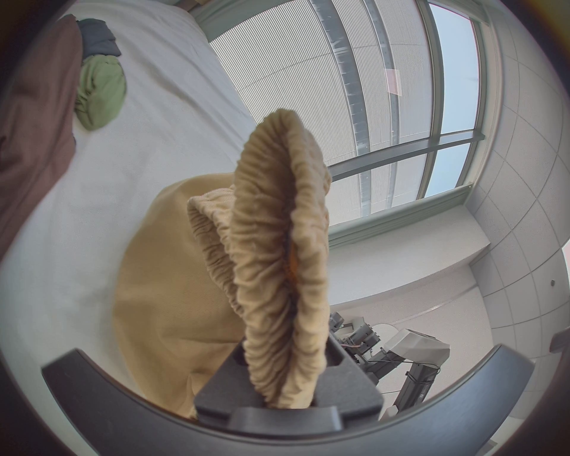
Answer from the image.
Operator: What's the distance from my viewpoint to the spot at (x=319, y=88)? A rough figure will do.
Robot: 85 centimetres.
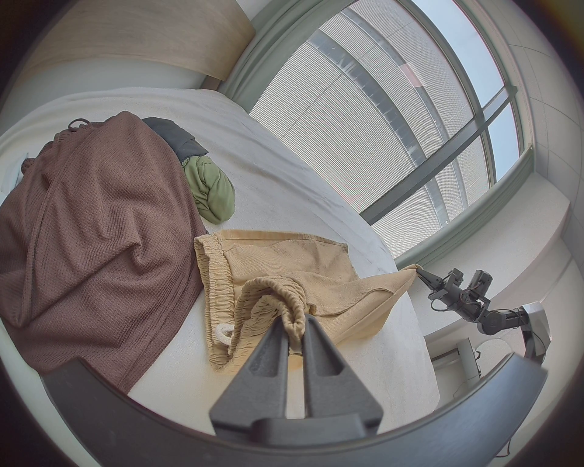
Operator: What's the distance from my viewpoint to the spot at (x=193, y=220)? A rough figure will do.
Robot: 20 centimetres.
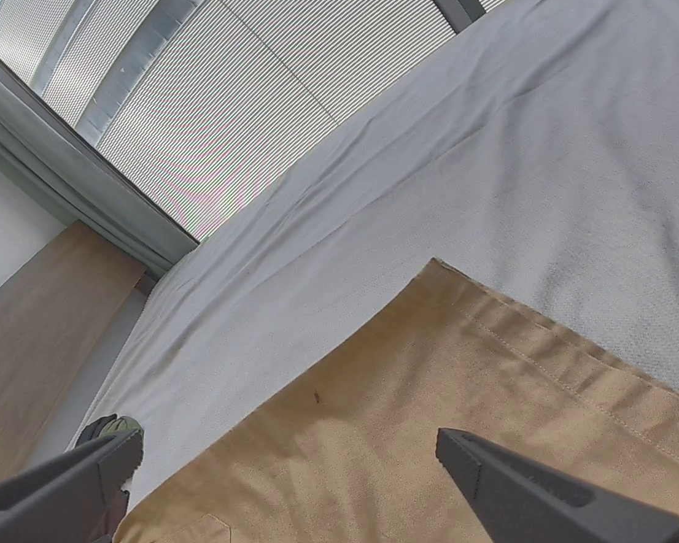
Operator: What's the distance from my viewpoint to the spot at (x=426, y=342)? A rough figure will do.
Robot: 22 centimetres.
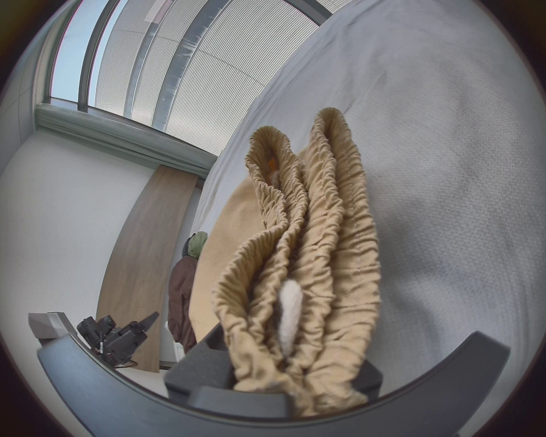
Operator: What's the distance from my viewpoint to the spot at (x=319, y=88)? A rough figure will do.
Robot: 17 centimetres.
